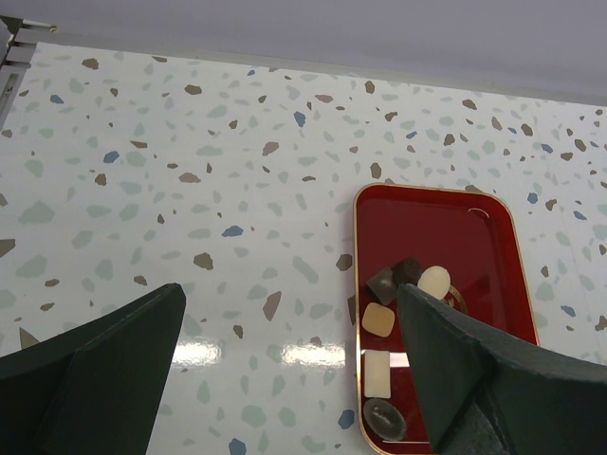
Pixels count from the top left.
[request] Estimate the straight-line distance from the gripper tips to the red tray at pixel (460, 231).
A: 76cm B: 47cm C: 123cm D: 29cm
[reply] D
